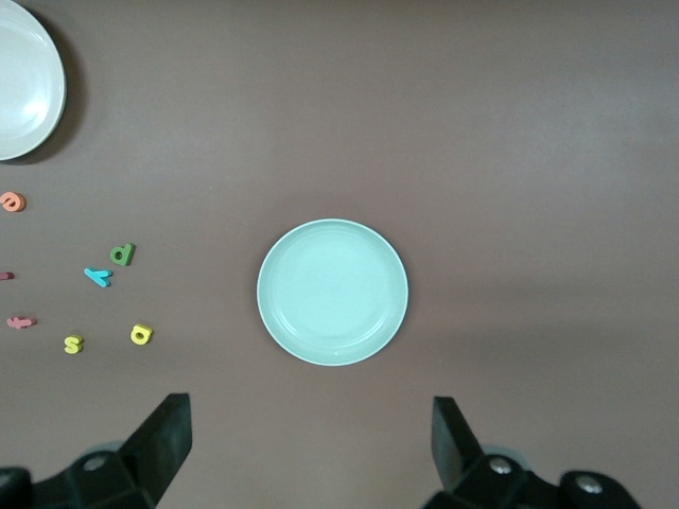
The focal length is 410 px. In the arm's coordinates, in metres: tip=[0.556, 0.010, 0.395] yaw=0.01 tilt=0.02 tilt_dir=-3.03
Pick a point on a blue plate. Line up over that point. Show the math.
Blue plate: at (333, 281)
Where the gripper would land: (336, 266)
Offset right in the image ≈ -0.003 m
Offset up in the image ≈ -0.021 m
Image right, in the arm's axes = (cos(yaw), sin(yaw)) = (cos(0.01), sin(0.01)) = (1.000, 0.010)
Image up, in the arm's axes = (-sin(yaw), cos(yaw)) = (-0.010, 1.000)
Move = offset right · image right + offset up · image up = -0.003 · (1.000, 0.010) + (-0.021) · (-0.010, 1.000) = (-0.003, -0.021) m
Target = tip + move = (0.556, 0.010) + (-0.003, -0.021) = (0.553, -0.011) m
Distance to move = √((-0.003)² + (-0.021)²) = 0.021 m
Already lined up (within 0.02 m)? 0.021 ≥ 0.02, so no
